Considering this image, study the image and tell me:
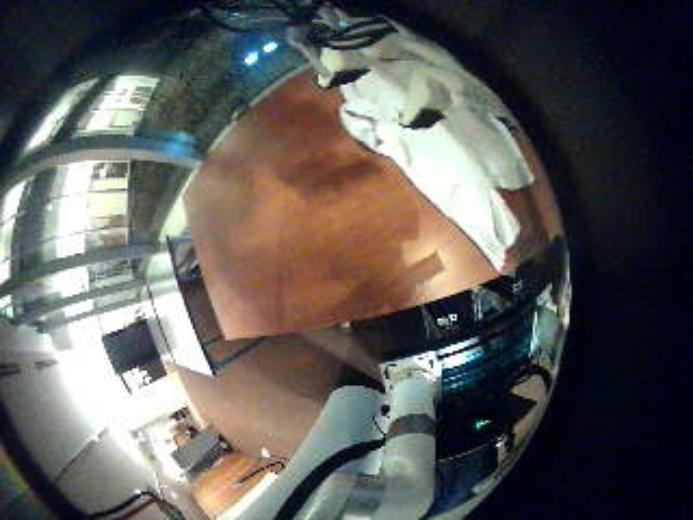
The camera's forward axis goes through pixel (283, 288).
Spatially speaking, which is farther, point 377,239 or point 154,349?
point 154,349

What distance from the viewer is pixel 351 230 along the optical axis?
0.259m

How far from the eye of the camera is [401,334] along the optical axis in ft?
2.693

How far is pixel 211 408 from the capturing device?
3257mm

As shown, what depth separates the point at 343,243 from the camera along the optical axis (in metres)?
0.272

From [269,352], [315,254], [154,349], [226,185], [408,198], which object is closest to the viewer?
[408,198]

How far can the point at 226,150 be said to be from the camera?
37.2cm

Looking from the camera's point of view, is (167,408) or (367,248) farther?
(167,408)

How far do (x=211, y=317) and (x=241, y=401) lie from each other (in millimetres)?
1435

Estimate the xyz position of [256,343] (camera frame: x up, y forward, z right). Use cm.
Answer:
(-34.8, 98.7, -15.9)

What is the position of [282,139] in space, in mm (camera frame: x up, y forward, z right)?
(332, 280, 2)

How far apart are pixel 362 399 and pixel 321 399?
0.564 meters

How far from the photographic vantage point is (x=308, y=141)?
25.3 cm

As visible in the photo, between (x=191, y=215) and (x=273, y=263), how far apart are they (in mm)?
417

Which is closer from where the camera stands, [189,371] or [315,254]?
[315,254]

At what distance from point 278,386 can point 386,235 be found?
5.772 ft

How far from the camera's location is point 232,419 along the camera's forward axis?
8.681 feet

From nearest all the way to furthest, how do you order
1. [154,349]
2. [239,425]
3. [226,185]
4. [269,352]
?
[226,185] → [269,352] → [239,425] → [154,349]

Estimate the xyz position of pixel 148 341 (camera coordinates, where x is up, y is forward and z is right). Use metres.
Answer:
(-1.687, 4.092, -4.247)

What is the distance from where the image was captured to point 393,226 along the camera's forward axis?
219 mm

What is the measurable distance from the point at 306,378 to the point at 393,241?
55.16 inches

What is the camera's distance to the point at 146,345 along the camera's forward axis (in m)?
4.032

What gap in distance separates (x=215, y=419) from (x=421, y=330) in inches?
194.58
